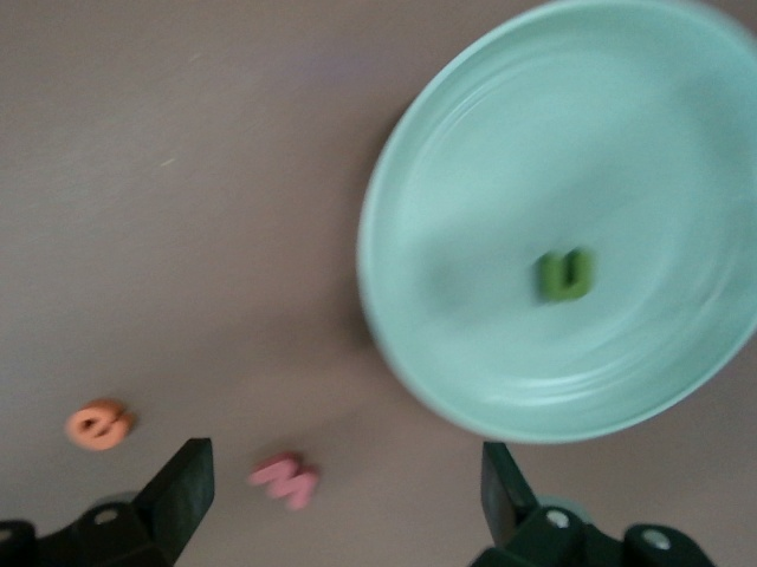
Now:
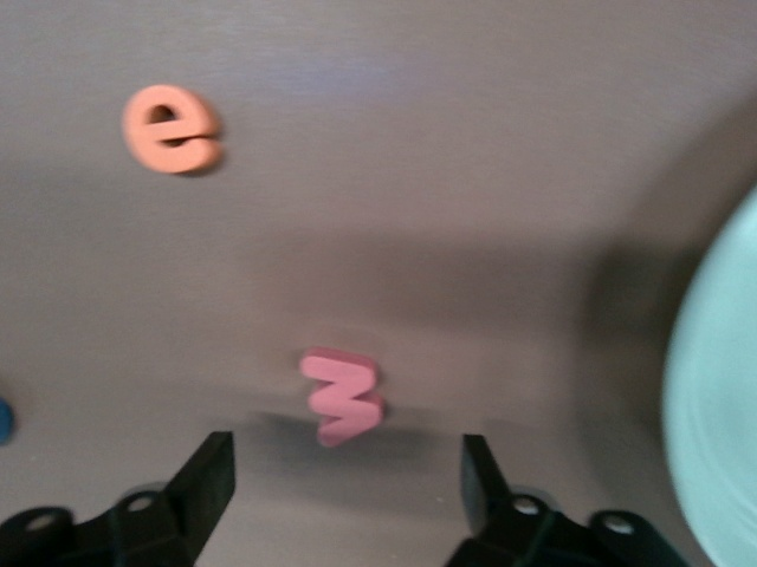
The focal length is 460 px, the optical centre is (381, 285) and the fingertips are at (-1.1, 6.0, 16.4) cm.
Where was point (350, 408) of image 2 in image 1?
[293, 484]
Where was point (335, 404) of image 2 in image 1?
[283, 487]
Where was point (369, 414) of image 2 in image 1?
[305, 480]
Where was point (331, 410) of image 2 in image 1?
[283, 491]
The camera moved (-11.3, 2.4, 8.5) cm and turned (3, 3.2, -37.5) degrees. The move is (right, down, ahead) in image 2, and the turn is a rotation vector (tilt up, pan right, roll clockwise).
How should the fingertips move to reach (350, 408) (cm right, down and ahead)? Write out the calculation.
Match in image 1: (293, 484)
Lens distortion: small
Without the rotation = (293, 484) rotated by (-3, -3.2, 37.5) degrees = (150, 408)
Disparity in x = 150 - 350 = -200 px
Pixels from centre = 150 - 381 = -231 px
Depth = (focal length × move right - pixels from centre × move ahead) / disparity = (460 × (-11.3) - (-231) × 8.5) / (-200) = (-5198 - (-1963.5)) / (-200) = -3234.5 / (-200) = 16.2 cm
Right of the camera = (x - centre x) × depth / focal length = (350 - 381) × 16.2 / 460 = -1.1 cm
Down from the camera = (y - centre y) × depth / focal length = (408 - 285) × 16.2 / 460 = 4.3 cm
Offset = (right, down, depth) - fingertips = (-1.1, 4.3, 16.2) - (-1.1, 6.0, 16.4) = (0.0, -1.7, -0.2) cm
Between the fingers? maybe
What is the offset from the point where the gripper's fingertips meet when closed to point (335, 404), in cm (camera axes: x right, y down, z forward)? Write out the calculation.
Match in image 1: (283, 487)
Lens distortion: small
Without the rotation = (283, 487) rotated by (-3, -3.2, 37.5) degrees = (140, 404)
Disparity in x = 140 - 335 = -195 px
Pixels from centre = 140 - 381 = -241 px
Depth = (focal length × move right - pixels from centre × move ahead) / disparity = (460 × (-11.3) - (-241) × 8.5) / (-195) = (-5198 - (-2048.5)) / (-195) = -3149.5 / (-195) = 16.2 cm
Right of the camera = (x - centre x) × depth / focal length = (335 - 381) × 16.2 / 460 = -1.6 cm
Down from the camera = (y - centre y) × depth / focal length = (404 - 285) × 16.2 / 460 = 4.2 cm
Offset = (right, down, depth) - fingertips = (-1.6, 4.2, 16.2) - (-1.1, 6.0, 16.4) = (-0.5, -1.8, -0.2) cm
Between the fingers? maybe
